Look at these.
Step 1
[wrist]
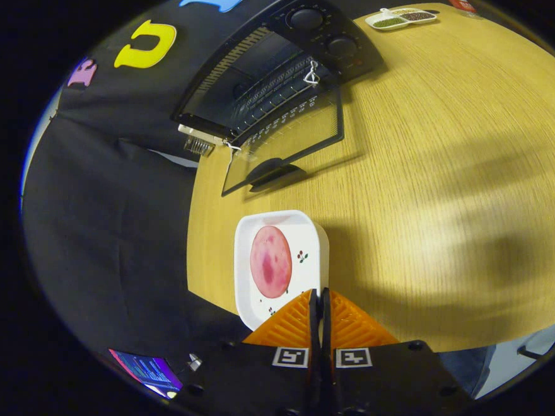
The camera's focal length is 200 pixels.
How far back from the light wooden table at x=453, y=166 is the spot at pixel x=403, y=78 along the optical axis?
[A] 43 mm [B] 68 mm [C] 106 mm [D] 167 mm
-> [A]
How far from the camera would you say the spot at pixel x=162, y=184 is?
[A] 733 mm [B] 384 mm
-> [A]
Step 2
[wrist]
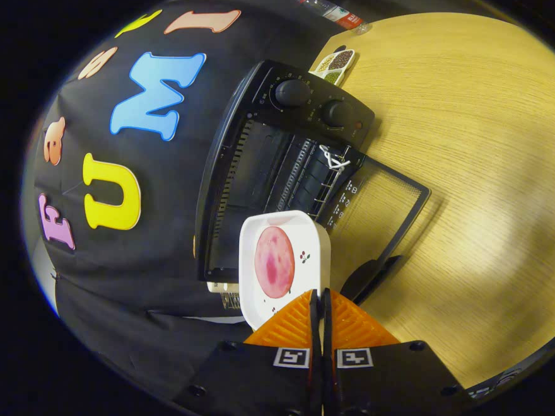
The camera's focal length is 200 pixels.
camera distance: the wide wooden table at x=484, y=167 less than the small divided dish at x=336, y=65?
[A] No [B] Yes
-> [B]
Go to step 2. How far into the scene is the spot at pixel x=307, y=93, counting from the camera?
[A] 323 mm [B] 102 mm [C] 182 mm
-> [C]
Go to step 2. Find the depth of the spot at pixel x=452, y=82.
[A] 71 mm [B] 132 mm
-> [B]
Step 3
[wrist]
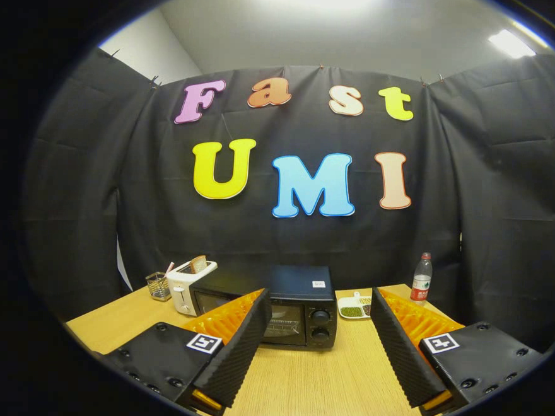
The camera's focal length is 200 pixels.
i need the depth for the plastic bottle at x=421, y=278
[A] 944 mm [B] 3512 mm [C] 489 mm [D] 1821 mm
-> [C]
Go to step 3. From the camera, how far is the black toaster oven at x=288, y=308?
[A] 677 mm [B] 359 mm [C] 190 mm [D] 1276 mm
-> [B]
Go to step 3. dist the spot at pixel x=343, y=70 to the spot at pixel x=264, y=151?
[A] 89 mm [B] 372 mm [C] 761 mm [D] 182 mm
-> [C]
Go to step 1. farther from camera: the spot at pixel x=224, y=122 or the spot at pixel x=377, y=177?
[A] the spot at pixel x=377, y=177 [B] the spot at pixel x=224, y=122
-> [B]
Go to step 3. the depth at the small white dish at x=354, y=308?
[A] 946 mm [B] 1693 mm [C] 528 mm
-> [C]
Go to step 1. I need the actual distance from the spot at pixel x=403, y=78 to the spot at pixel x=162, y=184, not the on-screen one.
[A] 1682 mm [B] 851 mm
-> [B]
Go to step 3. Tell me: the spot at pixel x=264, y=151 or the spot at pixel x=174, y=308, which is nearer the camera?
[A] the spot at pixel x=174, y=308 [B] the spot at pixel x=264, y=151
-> [A]
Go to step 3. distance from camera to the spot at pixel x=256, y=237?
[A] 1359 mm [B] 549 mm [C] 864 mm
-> [C]
